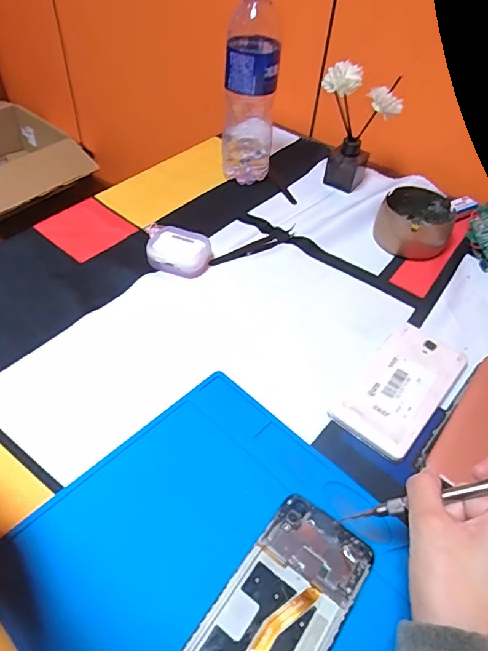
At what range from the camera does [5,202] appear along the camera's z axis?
1.02 m

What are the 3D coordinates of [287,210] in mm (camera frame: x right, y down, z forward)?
(57, -150, 606)

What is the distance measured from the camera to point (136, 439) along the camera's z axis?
36.9cm

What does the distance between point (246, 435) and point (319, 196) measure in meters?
0.38

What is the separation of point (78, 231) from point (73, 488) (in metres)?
0.32

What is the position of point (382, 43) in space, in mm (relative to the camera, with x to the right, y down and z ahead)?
(212, -431, 710)

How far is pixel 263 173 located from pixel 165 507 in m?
0.47

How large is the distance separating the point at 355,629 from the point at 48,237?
48.1 cm

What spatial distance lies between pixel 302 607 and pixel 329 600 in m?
0.02

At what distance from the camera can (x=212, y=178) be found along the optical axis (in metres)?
0.65

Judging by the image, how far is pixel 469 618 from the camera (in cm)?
21.6

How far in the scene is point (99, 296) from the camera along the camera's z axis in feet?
1.56

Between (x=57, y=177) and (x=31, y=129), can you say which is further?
(x=31, y=129)

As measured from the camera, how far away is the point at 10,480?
341 millimetres

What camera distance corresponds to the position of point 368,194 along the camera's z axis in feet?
2.06

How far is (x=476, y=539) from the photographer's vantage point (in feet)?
0.78

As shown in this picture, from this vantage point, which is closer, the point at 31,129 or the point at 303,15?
the point at 303,15

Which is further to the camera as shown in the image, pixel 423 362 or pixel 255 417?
pixel 423 362

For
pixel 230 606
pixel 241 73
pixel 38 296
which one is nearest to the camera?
pixel 230 606

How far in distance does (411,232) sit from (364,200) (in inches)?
3.91

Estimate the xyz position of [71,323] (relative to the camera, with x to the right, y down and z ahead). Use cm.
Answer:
(-16.6, -0.2, 44.7)

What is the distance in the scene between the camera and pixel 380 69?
73.9 centimetres

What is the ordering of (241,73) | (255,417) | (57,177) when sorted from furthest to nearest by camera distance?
(57,177), (241,73), (255,417)
